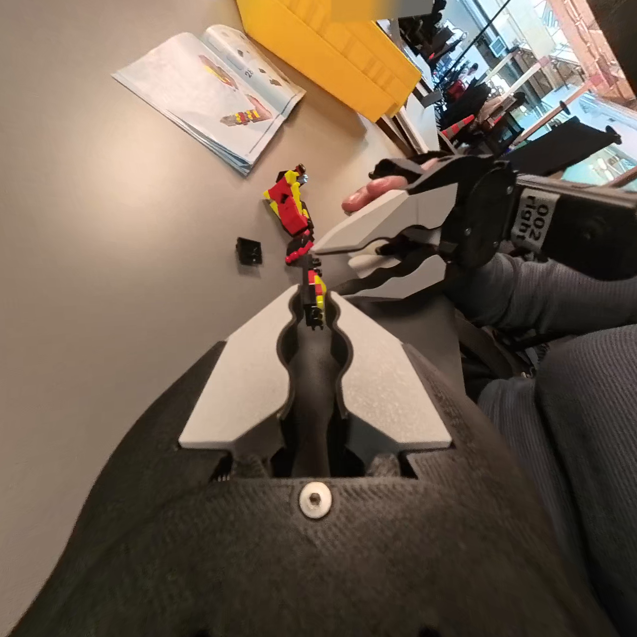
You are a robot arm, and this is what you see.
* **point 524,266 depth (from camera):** 13.9 inches.
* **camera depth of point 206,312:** 5.9 inches.
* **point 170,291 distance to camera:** 5.6 inches.
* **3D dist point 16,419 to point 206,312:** 3.1 inches.
